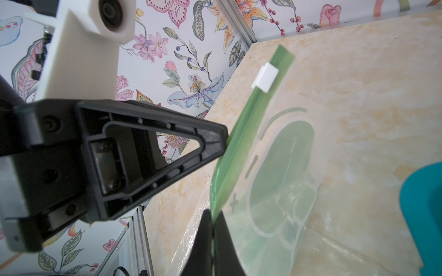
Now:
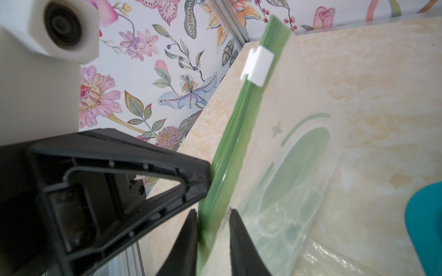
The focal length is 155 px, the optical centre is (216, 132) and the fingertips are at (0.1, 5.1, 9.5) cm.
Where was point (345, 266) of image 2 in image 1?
[347, 256]
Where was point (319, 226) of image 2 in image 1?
[321, 217]
